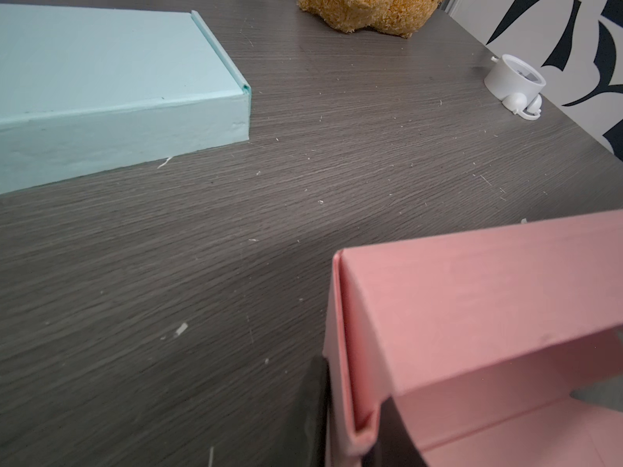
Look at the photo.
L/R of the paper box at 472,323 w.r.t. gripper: Right.
